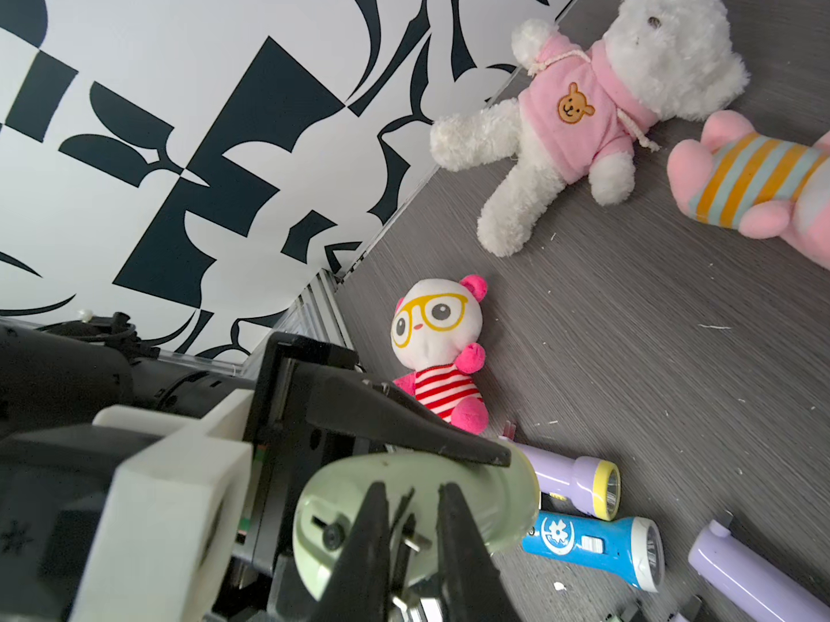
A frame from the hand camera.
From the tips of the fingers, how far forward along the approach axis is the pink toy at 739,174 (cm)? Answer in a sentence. Along where the gripper points, the separation between its tips and the pink toy at 739,174 is 25.8cm.
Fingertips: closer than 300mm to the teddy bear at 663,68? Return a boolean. False
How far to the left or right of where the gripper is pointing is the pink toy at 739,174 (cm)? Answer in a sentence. Lining my fingers up with the pink toy at 739,174 takes a sideways move of 25.8cm right.
